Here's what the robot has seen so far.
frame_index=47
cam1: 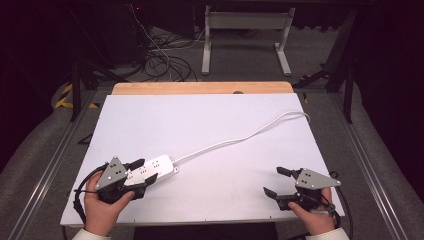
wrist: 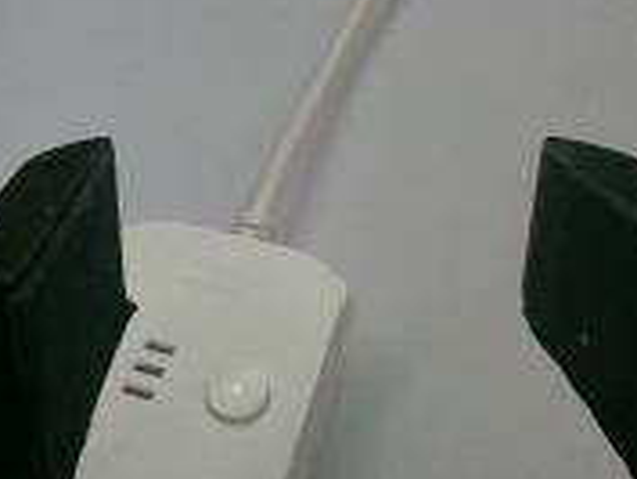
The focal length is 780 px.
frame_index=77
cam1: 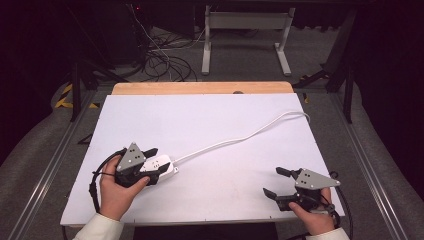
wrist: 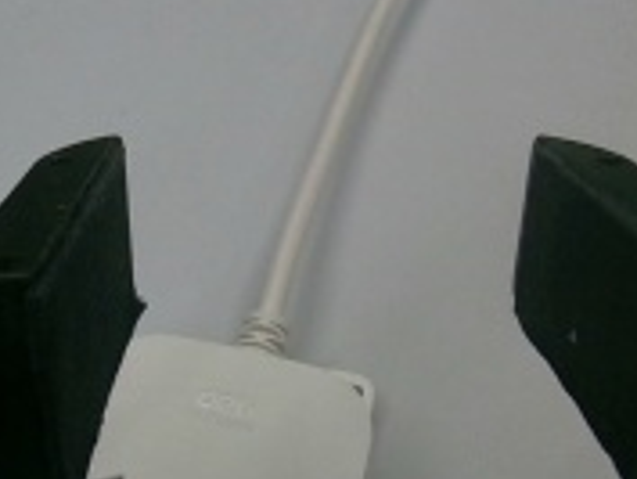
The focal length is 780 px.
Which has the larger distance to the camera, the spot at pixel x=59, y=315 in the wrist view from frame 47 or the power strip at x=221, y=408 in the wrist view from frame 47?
It's the power strip at x=221, y=408 in the wrist view from frame 47.
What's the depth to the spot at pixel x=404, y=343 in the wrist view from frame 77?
Roughly 8.9 inches from the viewpoint.
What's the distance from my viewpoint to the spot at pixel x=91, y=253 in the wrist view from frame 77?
About 3.5 inches from the camera.
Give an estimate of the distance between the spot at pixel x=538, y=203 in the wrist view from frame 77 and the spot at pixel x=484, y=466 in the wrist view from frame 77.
Just about 4.5 inches.
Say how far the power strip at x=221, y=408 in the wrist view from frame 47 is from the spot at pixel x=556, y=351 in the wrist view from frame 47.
3.7 inches or so.
